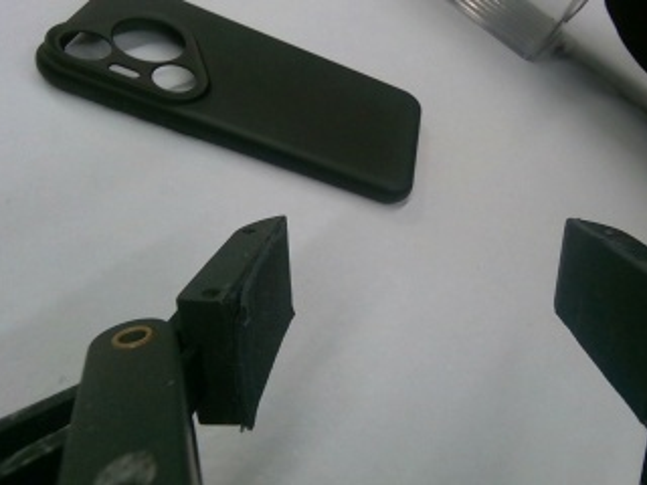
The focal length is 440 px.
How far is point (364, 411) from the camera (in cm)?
15.3
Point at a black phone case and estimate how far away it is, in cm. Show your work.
Position in the image: (280, 106)
Edges: (62, 24), (415, 149)
Span in the image = √((415 − 62)² + (149 − 24)²) = 374 px
Actual span ≈ 16.0 cm
Distance from the camera = focal length × actual span / span in the image = 440 × 16.0 / 374 = 18.8 cm
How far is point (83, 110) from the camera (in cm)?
17.5
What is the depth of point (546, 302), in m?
0.210
